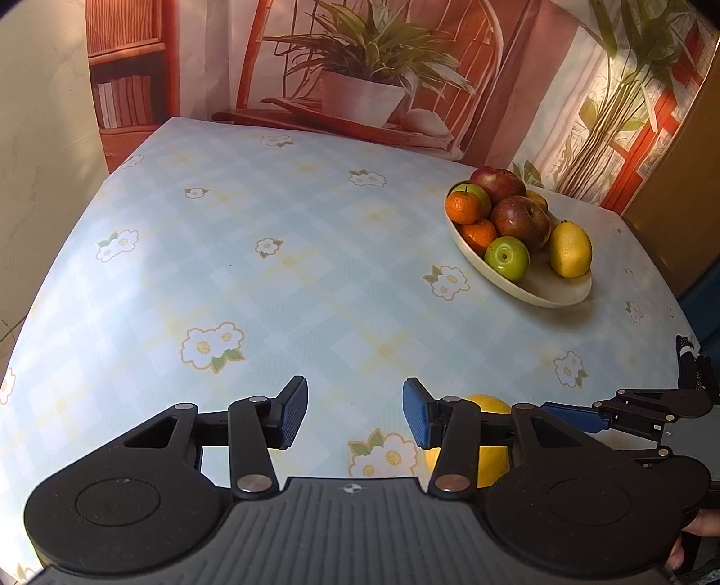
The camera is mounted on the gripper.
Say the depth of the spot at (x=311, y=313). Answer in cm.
Roughly 25.2 cm from the viewpoint.

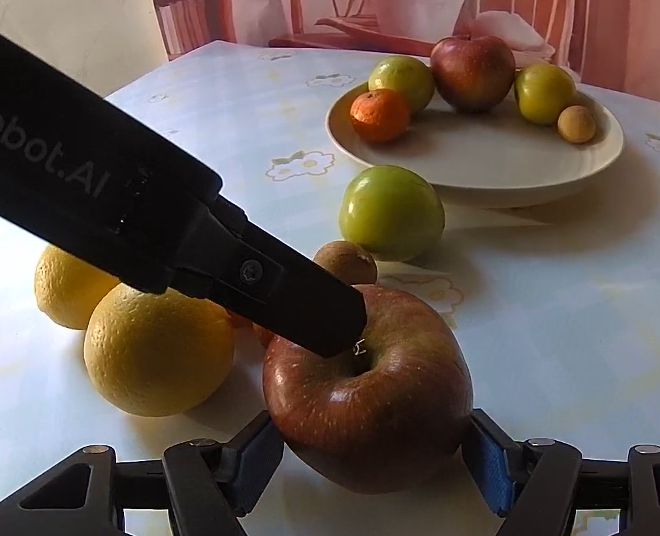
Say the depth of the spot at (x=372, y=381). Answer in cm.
Roughly 10.9 cm from the viewpoint.

